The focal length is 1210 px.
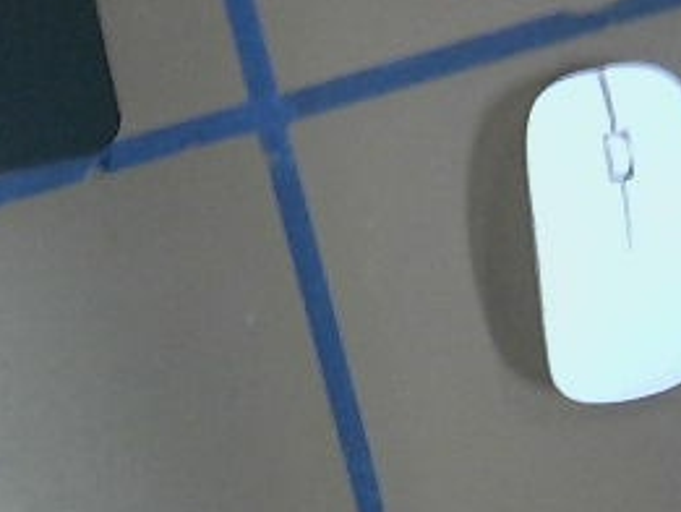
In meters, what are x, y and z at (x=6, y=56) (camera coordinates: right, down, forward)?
(-0.109, -0.066, 0.390)

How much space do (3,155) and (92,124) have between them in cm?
3.2

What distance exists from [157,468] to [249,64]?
145mm

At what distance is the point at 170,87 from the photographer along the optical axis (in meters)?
0.401

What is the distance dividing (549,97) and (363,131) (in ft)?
0.199

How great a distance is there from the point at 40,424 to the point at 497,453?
16.3 centimetres

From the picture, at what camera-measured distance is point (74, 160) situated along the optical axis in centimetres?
40.1

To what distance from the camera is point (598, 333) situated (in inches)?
16.37

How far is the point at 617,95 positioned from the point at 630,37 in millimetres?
26

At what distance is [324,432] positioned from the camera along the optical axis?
1.418ft

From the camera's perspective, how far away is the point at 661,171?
1.332 feet

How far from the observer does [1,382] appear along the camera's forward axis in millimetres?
413

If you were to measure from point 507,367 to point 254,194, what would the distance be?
10.9 centimetres

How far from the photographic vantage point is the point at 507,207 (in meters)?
0.425

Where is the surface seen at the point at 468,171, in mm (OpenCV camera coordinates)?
(43, -29, 420)

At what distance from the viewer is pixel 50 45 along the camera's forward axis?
39.2 centimetres

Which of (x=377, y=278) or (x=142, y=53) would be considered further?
(x=377, y=278)

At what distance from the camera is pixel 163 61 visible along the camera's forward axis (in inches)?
15.72

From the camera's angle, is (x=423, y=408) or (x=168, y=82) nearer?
(x=168, y=82)

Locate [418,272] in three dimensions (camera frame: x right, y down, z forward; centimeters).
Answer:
(2.7, 0.6, 42.5)
